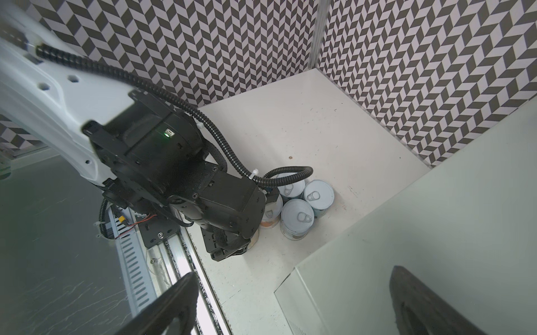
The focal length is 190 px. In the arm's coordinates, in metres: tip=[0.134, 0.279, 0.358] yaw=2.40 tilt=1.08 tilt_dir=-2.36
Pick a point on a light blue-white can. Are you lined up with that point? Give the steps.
Light blue-white can: at (317, 196)
Going straight down, the gripper lands at: (271, 307)
Gap right in the picture ~ 0.101 m
Gap up in the picture ~ 0.205 m
Picture right, in the arm's axes = (cos(yaw), sin(yaw)) = (cos(2.40), sin(2.40)) = (-0.737, 0.675)
Picture up, in the arm's axes = (-sin(yaw), cos(yaw)) = (-0.675, -0.737)
Move = gap right * picture right + gap up * picture up = 0.101 * (-0.737, 0.675) + 0.205 * (-0.675, -0.737) = (-0.213, -0.083) m
New position = tip + move = (0.134, 0.279) + (-0.213, -0.083) = (-0.079, 0.196) m
Distance to move = sqrt((-0.213)**2 + (-0.083)**2) = 0.229 m
Lined up (within 0.02 m)? 0.229 >= 0.02, so no
